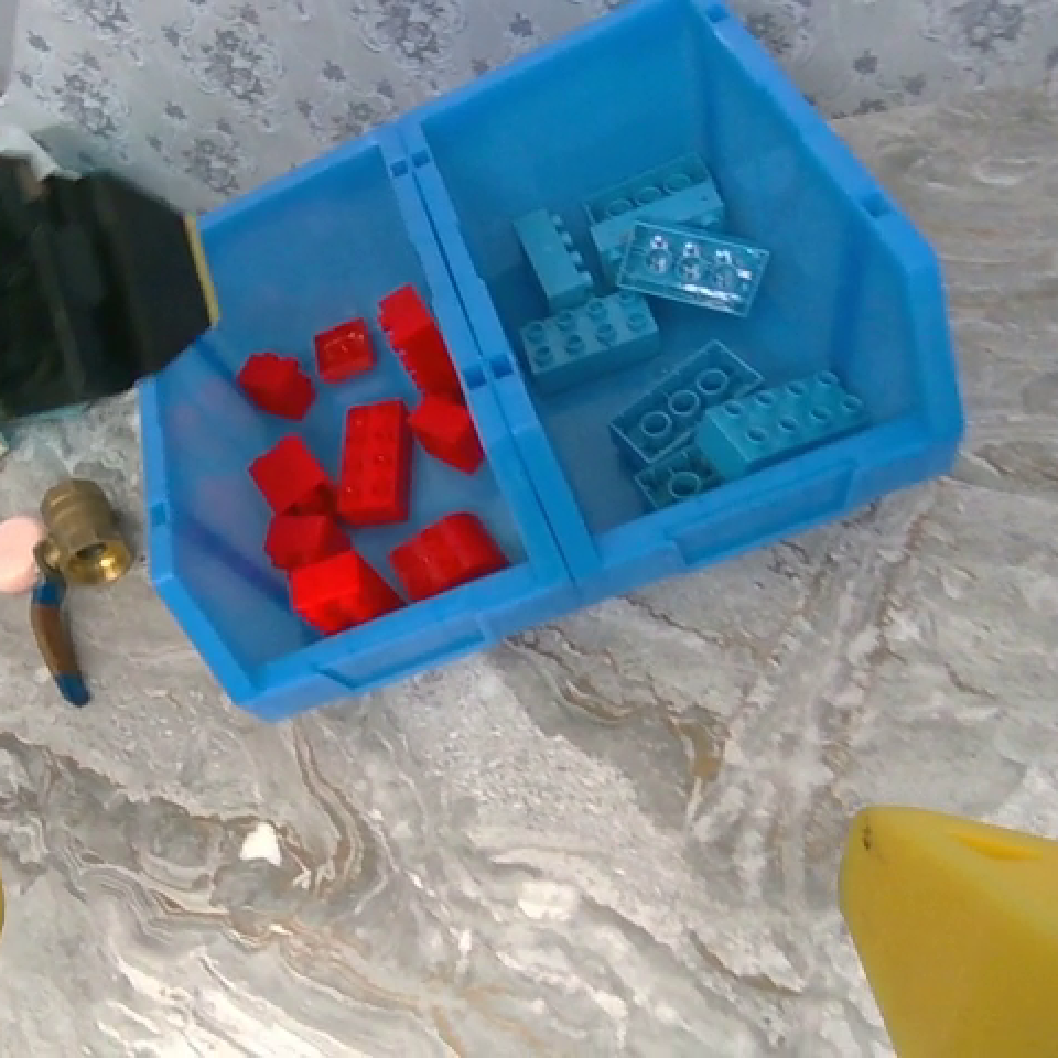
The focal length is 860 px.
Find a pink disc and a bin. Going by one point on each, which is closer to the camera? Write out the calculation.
Pink disc: at (5, 556), depth: about 51.3 cm
Bin: at (430, 618), depth: about 35.4 cm
Comparison: 35.4 < 51.3
Answer: bin
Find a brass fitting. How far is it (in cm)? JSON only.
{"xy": [82, 530], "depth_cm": 47.8}
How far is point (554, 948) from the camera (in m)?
0.332
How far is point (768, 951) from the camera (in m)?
0.307
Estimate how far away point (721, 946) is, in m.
0.313
